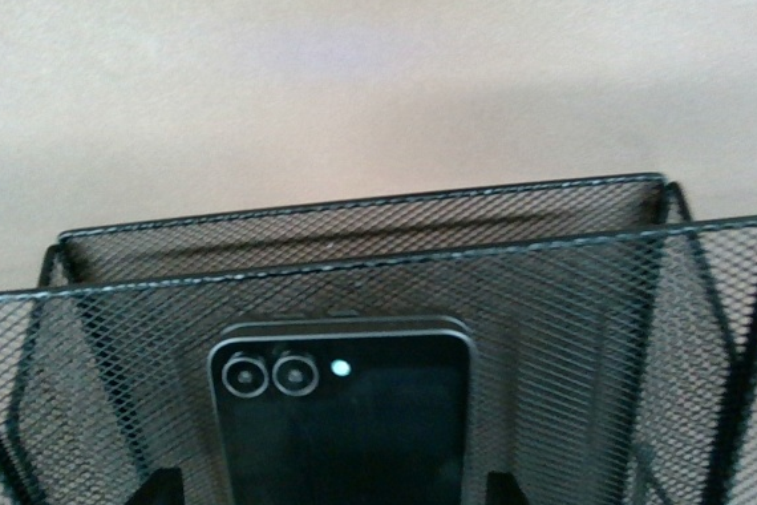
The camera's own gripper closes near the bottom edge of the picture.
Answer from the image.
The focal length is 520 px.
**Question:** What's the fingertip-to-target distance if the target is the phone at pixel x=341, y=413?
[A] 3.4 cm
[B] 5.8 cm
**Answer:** A

